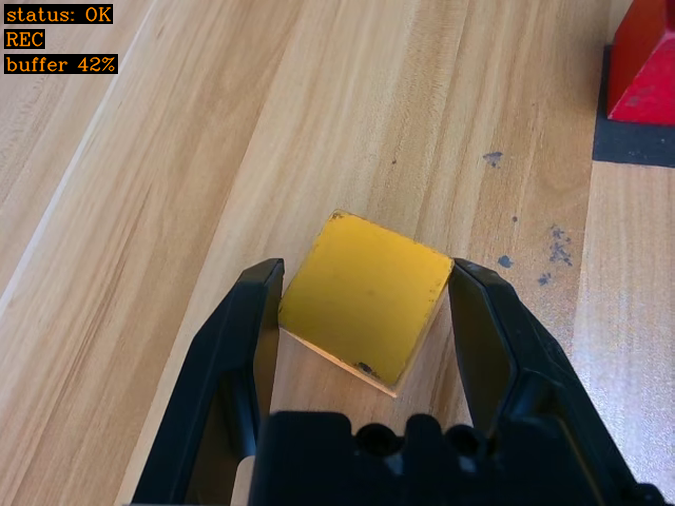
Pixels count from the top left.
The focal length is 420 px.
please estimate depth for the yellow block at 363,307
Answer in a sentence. The distance between the camera and the yellow block at 363,307 comes out to 0.115 m.
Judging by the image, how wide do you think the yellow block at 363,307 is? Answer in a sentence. From the image, the width of the yellow block at 363,307 is estimated at 0.041 m.
